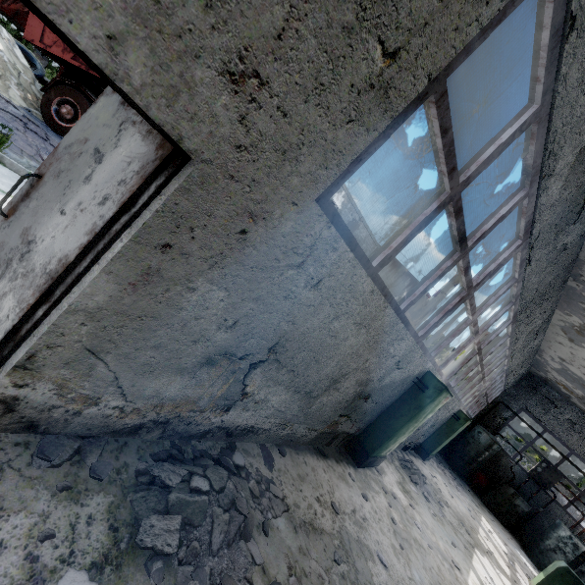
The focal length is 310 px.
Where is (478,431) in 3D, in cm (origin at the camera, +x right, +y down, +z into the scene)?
(1005, 750, 1726)

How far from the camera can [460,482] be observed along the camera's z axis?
15.9 metres

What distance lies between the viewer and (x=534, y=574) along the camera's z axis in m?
12.4

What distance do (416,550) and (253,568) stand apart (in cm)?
452

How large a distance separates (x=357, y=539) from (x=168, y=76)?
5.65 m

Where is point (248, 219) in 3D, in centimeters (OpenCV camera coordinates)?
(-29, -49, 208)

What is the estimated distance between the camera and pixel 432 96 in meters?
2.34

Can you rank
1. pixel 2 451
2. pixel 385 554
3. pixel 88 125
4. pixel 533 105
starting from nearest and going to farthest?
1. pixel 2 451
2. pixel 88 125
3. pixel 533 105
4. pixel 385 554

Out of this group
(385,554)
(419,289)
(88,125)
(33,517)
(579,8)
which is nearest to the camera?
(33,517)

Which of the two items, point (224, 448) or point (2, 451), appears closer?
point (2, 451)

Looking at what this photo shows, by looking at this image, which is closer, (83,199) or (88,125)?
(83,199)

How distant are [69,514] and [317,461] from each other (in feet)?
13.4

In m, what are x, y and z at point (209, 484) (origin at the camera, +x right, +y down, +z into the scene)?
(-0.74, 1.71, 2.81)

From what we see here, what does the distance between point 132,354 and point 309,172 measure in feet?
5.91

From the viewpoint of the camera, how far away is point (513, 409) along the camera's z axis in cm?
1790

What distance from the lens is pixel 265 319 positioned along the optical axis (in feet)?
9.26

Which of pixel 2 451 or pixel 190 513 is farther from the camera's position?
pixel 190 513

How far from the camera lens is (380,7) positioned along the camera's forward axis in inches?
66.7

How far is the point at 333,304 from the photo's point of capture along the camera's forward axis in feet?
10.7

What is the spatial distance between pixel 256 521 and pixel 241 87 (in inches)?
150

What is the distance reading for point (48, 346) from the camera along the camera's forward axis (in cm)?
189

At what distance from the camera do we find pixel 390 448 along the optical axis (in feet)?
23.8

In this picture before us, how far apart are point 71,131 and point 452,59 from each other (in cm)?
286
